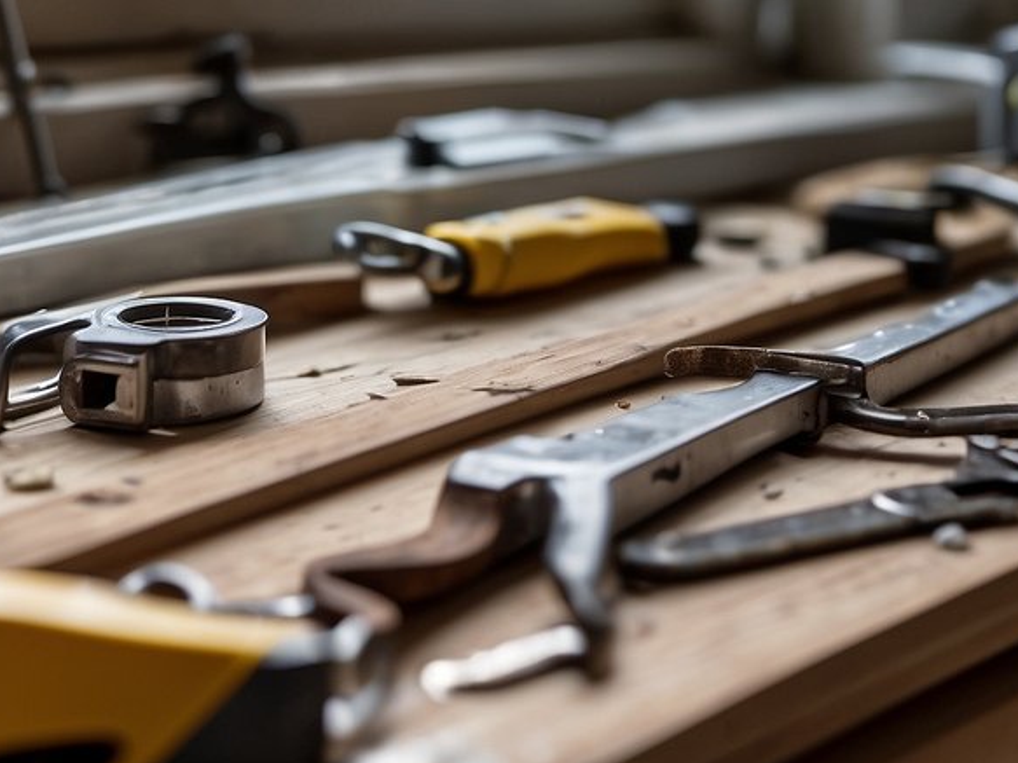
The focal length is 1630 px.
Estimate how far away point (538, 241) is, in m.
0.79
